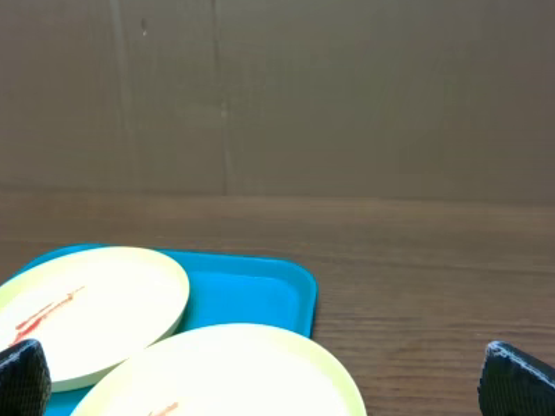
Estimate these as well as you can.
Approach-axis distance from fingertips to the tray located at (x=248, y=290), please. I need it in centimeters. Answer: Around 28 cm.
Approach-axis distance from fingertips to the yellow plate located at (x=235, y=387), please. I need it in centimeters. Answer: Around 16 cm.
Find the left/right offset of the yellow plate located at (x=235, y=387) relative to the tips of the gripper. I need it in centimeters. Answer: Left 2 cm.
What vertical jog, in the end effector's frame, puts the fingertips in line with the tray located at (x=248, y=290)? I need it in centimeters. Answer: Down 18 cm.
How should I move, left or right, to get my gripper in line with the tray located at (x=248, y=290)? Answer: Left.
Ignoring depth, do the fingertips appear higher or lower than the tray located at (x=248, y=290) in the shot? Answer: Lower.
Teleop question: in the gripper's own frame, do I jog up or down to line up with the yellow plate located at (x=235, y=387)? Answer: Down.
